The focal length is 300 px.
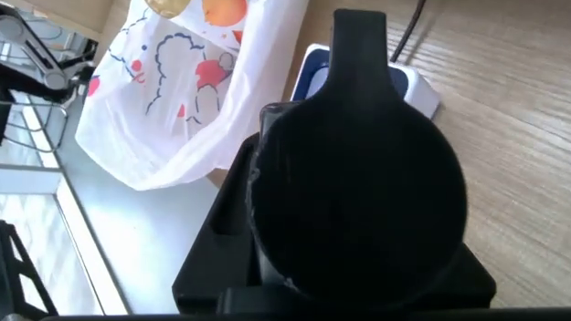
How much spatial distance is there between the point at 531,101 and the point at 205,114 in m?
0.300

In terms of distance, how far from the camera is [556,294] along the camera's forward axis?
166 mm

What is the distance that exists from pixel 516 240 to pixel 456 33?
0.150 metres

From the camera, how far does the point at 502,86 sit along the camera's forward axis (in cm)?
19.8

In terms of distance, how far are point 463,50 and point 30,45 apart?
192.4 cm

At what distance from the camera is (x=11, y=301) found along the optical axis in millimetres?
369

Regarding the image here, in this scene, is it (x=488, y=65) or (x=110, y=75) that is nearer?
(x=488, y=65)

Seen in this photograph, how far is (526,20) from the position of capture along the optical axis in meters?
0.197

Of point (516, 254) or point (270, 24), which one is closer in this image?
point (516, 254)

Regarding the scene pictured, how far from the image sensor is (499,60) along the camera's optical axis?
0.662 ft

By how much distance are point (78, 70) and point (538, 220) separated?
211.6 cm

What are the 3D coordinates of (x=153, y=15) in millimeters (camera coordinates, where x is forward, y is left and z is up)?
(279, 125, 138)

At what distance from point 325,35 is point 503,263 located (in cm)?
23.4

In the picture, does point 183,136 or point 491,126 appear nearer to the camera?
point 491,126

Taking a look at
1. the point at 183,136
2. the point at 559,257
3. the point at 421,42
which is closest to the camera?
the point at 559,257

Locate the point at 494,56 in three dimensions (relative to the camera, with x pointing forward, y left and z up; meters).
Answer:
(0.204, -0.144, 0.072)

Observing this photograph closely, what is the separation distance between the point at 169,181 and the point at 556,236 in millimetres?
277

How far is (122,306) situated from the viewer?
1.601 metres

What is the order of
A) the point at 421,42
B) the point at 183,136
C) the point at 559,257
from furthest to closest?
the point at 183,136, the point at 421,42, the point at 559,257

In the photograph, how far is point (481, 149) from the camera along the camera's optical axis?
0.652 ft

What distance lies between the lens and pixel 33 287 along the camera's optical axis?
0.429 metres

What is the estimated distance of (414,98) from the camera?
18.9cm

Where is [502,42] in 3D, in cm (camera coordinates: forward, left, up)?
(20.2, -14.9, 8.1)
